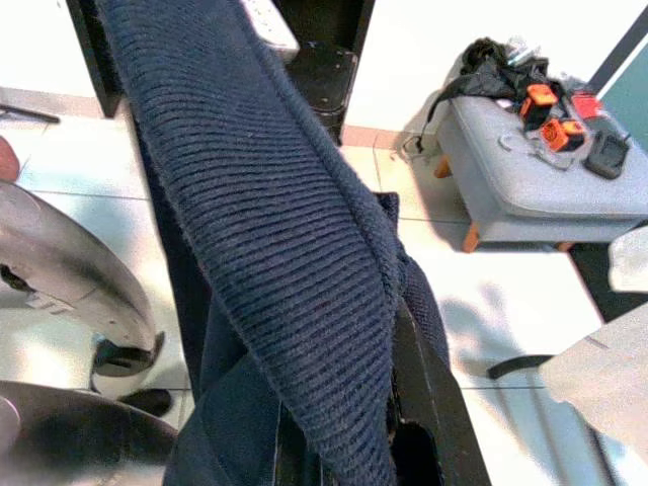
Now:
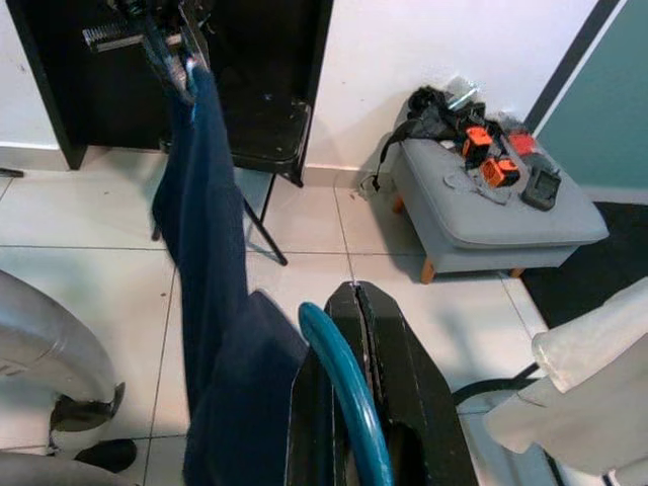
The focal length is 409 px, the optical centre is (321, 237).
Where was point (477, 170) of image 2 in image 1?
[536, 132]
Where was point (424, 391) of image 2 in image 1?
on the gripper
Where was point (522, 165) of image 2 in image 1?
[587, 129]
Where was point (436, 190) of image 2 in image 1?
[490, 152]
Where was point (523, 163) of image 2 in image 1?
[588, 127]
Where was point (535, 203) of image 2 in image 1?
[599, 170]
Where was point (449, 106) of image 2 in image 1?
[508, 61]
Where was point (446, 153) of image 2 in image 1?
[502, 112]
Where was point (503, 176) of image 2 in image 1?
[567, 139]
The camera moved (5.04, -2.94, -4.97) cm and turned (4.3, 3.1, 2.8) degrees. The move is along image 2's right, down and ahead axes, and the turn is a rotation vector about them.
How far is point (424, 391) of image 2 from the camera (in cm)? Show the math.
Same point in image 1: it moves with the camera, so can't triangulate
Depth ~ 7.2 cm
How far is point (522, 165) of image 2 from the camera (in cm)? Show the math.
Same point in image 1: (587, 129)
Lens distortion: small
Corrected for the turn = (587, 129) rotated by (-4.3, -3.1, -2.8) degrees = (548, 153)
Shift in x = 548 - 522 = 26 px
Pixels from centre = 548 - 321 = 227 px
Depth = (focal length * move right - pixels from centre * move ahead) / shift = (409 * 5.04 - 227 * (-4.97)) / 26 = (2061.36 - (-1128.19)) / 26 = 3189.55 / 26 = 122.7 cm
